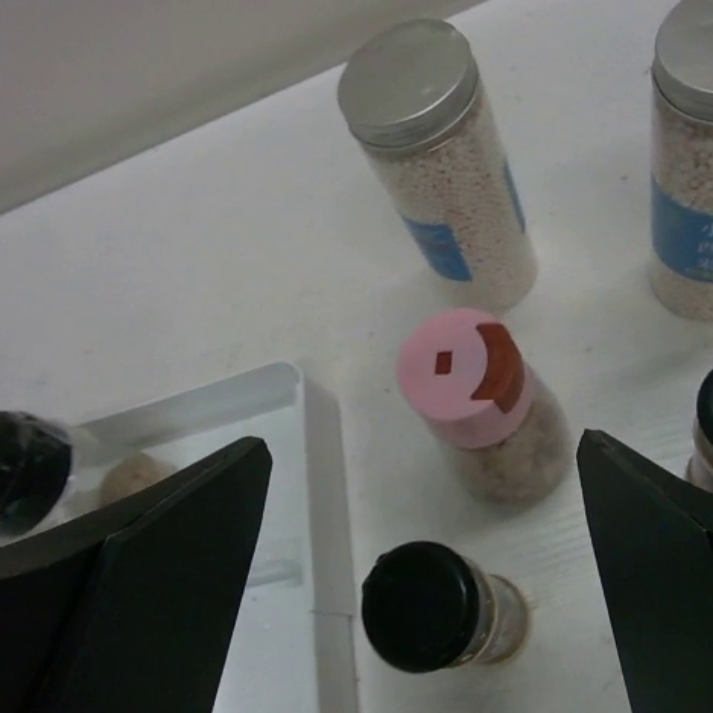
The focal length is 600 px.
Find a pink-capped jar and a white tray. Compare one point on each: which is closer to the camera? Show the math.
Pink-capped jar: pixel (464, 376), depth ≈ 22.0 cm
White tray: pixel (289, 675), depth ≈ 29.8 cm
Depths: 22.0 < 29.8
Closer: pink-capped jar
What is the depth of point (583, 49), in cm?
42.0
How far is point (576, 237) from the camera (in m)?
0.36
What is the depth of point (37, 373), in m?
0.45
